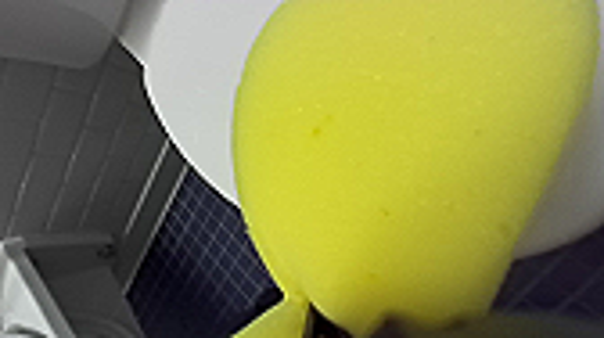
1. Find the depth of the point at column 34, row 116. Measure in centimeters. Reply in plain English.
In this image, the depth of the point at column 34, row 116 is roughly 63.9cm.
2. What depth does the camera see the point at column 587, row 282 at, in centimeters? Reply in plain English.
The point at column 587, row 282 lies at roughly 53.1cm from the camera.
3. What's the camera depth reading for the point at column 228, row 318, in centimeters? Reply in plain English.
The point at column 228, row 318 sits 92.3cm from the camera.
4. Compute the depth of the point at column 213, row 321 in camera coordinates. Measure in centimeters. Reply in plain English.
The point at column 213, row 321 lies at roughly 94.9cm from the camera.
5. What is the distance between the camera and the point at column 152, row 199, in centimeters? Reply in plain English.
The point at column 152, row 199 is at a depth of 100.9cm.
